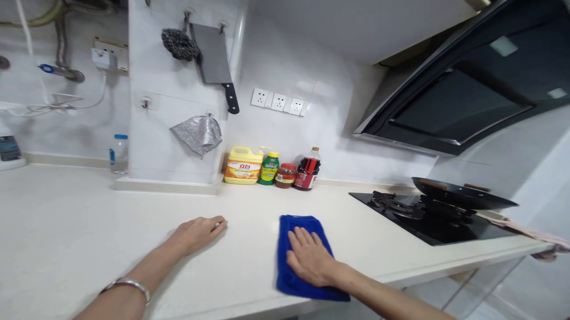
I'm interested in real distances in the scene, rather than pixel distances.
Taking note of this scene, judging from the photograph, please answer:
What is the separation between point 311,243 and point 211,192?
40.5 cm

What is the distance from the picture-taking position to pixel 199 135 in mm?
428

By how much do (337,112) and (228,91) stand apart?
0.554 metres

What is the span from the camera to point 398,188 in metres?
1.192

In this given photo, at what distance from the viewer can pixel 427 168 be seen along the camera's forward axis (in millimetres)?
1218

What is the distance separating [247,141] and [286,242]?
0.545m

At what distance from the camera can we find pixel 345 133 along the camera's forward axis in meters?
0.820

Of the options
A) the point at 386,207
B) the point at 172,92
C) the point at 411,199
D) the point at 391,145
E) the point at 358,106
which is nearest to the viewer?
the point at 172,92

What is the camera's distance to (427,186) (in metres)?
0.843

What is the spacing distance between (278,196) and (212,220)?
1.198 ft

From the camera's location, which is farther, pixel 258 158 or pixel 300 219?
pixel 258 158

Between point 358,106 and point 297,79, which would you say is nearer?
point 297,79

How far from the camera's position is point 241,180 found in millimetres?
674

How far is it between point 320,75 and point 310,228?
2.704ft

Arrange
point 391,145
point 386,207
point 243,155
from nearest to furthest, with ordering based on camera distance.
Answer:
point 243,155 < point 386,207 < point 391,145

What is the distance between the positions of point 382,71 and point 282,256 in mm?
1078

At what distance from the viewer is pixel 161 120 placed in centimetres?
42.9

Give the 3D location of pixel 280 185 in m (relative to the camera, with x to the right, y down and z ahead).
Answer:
(-0.048, 0.171, 0.751)

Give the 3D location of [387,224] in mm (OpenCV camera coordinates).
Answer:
(373, 324, 550)

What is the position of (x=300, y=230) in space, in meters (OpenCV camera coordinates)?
(0.030, 0.258, 0.402)

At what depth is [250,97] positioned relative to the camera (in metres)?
0.628

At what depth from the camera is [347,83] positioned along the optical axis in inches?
28.57

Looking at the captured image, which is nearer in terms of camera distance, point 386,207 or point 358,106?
point 386,207
